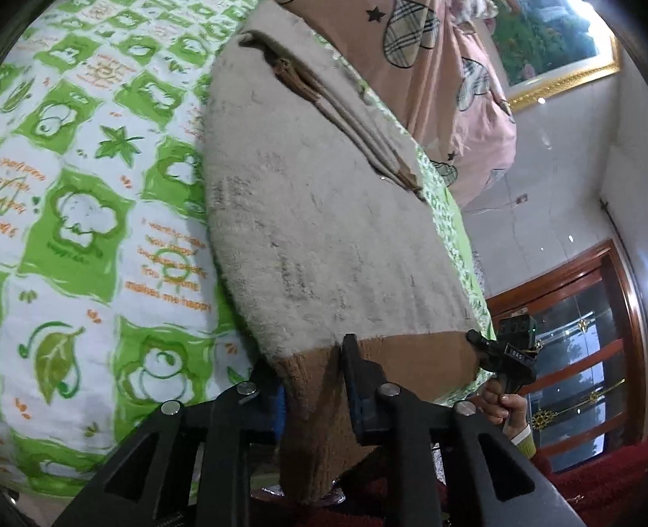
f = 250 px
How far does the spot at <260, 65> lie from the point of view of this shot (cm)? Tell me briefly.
Around 22cm.
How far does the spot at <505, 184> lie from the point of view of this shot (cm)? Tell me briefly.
Around 131cm.
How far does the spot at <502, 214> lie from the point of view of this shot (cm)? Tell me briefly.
Around 149cm.
